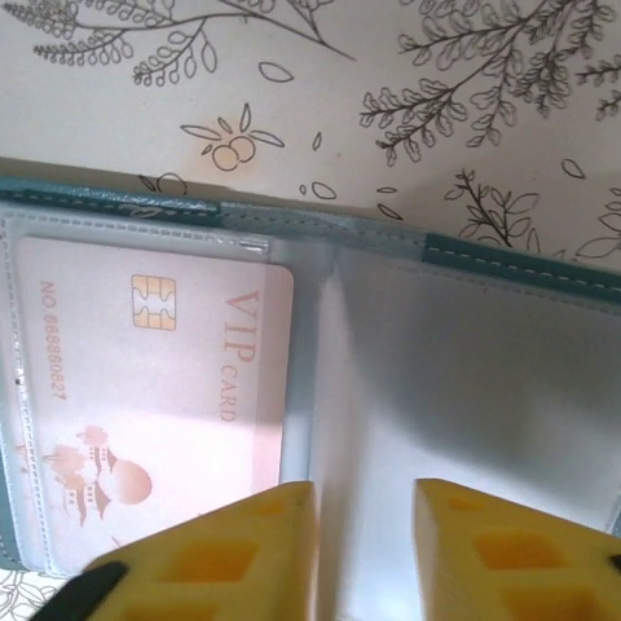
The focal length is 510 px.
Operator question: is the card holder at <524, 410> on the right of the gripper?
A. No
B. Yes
B.

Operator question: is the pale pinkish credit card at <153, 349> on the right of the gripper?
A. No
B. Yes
A.

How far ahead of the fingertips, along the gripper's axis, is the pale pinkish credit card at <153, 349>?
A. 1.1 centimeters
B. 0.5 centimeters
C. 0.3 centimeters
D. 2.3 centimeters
D.

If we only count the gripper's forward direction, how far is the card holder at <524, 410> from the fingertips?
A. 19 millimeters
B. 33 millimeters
A.

